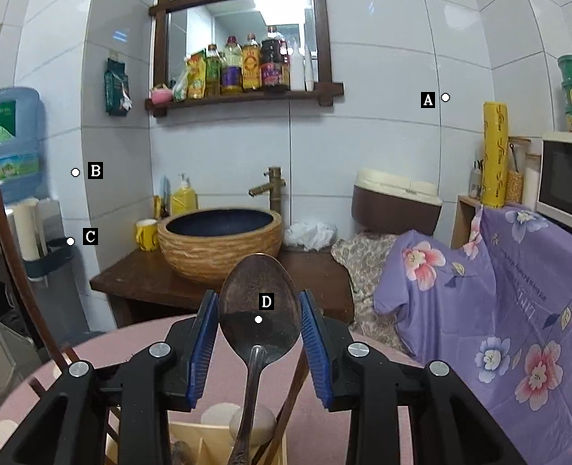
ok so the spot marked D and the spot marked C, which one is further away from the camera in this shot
The spot marked C.
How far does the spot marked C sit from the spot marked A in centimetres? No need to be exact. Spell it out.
One hundred forty-six centimetres.
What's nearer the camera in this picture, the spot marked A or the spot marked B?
The spot marked B.
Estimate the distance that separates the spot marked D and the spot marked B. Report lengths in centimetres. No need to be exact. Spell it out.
Ninety centimetres.
